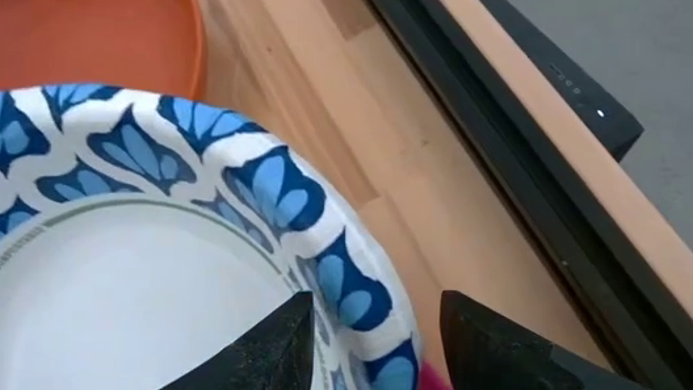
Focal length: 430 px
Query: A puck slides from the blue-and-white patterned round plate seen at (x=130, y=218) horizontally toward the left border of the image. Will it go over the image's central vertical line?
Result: no
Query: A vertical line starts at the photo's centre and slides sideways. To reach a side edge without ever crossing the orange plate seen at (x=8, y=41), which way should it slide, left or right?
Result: right
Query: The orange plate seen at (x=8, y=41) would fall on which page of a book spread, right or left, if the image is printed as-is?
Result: left
